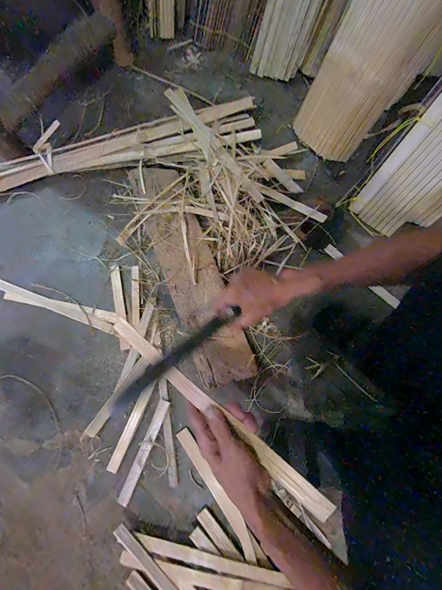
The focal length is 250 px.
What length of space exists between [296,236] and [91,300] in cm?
51.0

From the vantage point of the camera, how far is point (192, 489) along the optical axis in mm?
496

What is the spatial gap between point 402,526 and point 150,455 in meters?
0.464

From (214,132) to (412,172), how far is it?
1.514 feet

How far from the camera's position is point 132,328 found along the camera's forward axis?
1.861ft

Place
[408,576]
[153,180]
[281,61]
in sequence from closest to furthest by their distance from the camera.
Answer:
[408,576] → [153,180] → [281,61]

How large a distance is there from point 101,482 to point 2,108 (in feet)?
2.810

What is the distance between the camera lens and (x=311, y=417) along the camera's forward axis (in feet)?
1.707

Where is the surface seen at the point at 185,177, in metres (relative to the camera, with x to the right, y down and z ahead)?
(-0.084, -0.279, 0.591)

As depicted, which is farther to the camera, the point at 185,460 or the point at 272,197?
the point at 272,197

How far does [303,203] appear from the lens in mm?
602

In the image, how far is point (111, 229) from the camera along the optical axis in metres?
0.627

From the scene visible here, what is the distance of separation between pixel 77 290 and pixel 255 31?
822mm

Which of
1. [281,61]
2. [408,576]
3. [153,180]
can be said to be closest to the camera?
[408,576]

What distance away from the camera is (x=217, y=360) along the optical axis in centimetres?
51.5

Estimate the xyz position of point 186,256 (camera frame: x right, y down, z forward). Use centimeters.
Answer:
(-7.5, -8.4, 54.2)

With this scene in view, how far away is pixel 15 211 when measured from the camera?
2.081 feet

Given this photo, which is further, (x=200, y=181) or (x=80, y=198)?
(x=80, y=198)

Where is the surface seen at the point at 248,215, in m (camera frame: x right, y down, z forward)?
(0.066, -0.187, 0.588)

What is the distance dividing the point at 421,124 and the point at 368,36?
225 mm

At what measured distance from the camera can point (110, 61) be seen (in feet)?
2.268

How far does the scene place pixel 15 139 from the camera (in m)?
0.602

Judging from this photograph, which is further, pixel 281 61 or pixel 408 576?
pixel 281 61
